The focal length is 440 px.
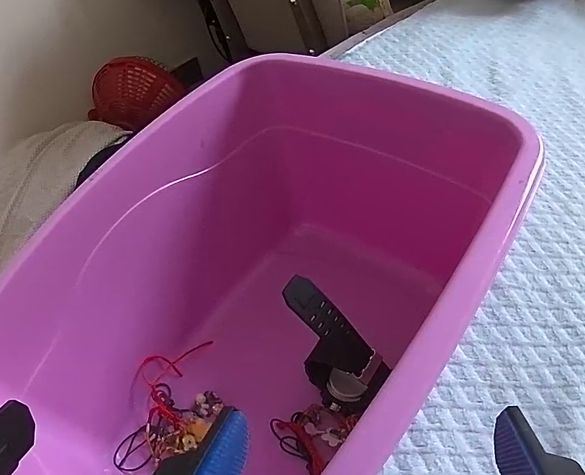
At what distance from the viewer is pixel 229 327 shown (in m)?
0.402

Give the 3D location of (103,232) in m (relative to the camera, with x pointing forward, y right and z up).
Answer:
(0.301, -0.137, 0.008)

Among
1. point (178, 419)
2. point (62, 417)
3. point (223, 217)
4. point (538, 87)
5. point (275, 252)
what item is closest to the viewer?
point (62, 417)

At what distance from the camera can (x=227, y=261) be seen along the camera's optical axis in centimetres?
40.9

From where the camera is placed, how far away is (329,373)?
0.327 meters

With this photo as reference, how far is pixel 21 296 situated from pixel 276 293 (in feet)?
0.761

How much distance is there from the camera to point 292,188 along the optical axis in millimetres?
425

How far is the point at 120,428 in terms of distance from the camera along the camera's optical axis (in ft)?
1.150

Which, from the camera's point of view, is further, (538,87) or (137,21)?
(137,21)

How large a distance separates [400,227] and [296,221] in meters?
0.122

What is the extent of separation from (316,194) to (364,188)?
61mm

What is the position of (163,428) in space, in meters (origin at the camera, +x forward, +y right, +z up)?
(0.345, -0.116, -0.157)

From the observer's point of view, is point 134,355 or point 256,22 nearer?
point 134,355

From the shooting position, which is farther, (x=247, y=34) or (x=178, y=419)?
(x=247, y=34)

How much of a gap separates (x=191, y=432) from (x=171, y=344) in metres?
0.084

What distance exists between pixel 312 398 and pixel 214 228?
0.547 feet

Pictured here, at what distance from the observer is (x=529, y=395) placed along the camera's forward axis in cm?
29.8

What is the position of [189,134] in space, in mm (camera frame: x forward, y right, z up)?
(332, -81, 81)

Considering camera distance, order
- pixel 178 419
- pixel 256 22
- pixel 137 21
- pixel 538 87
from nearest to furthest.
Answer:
pixel 178 419 → pixel 538 87 → pixel 256 22 → pixel 137 21

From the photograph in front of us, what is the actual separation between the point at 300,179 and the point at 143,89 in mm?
776

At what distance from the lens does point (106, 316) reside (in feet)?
1.053

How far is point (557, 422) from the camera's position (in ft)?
0.905

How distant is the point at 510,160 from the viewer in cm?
24.4
